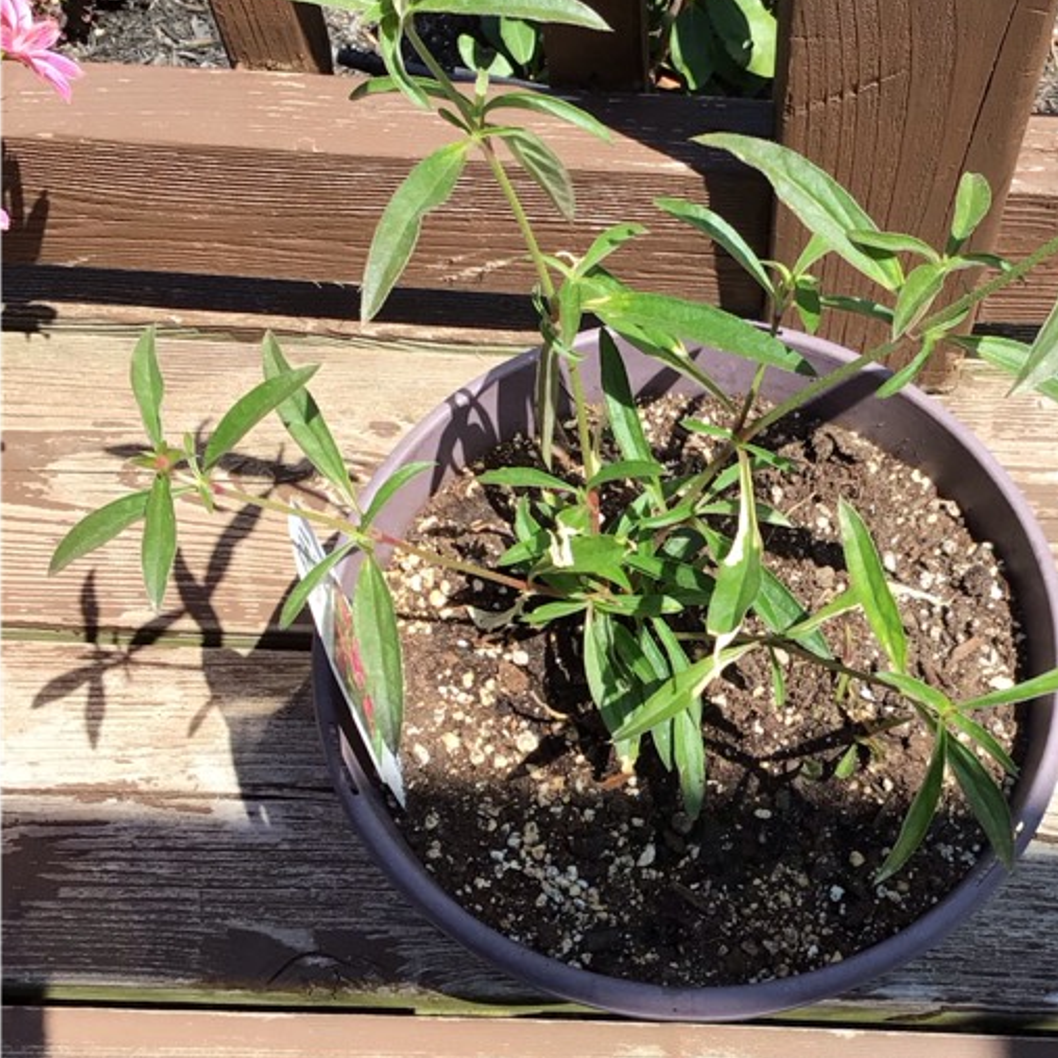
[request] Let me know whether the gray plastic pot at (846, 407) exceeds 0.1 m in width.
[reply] yes
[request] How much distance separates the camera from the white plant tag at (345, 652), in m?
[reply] 0.837 m from the camera.
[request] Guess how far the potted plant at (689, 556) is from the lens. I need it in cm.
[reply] I'd estimate 89.9 cm.
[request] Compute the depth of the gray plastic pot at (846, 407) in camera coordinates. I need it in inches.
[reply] The camera is 39.0 in from the gray plastic pot at (846, 407).
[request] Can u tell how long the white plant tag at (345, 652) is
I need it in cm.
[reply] Around 11.3 cm, longest side.
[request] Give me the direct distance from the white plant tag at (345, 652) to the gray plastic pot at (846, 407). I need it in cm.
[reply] Close to 26.3 cm.
